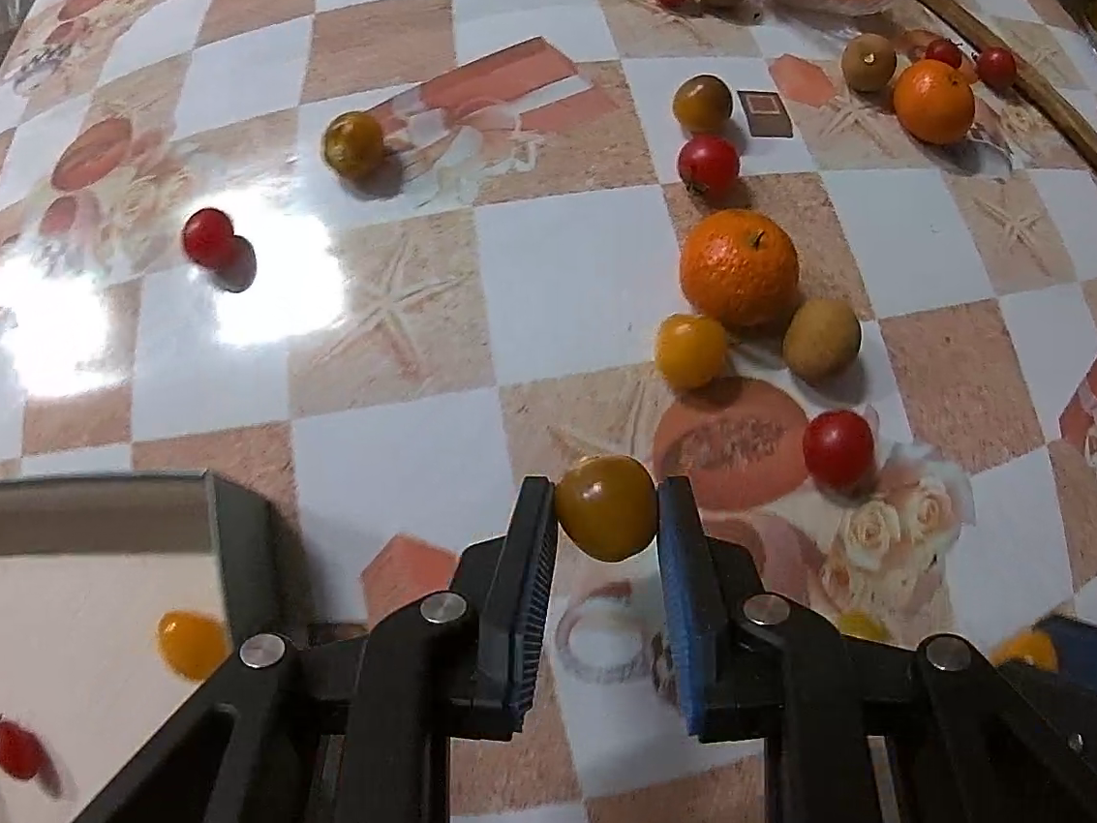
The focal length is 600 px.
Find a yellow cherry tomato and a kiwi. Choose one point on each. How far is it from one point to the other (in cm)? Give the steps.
Yellow cherry tomato: at (603, 499), depth ≈ 10.9 cm
Kiwi: at (824, 328), depth ≈ 17.0 cm
Offset across the image ≈ 7.3 cm
Depth offset = 17.0 - 10.9 = 6.1 cm
Distance = √(offset across the image² + depth offset²) = √(7.3² + 6.1²) = 9.5 cm
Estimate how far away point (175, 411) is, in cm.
16.1
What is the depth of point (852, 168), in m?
0.22
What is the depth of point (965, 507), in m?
0.18
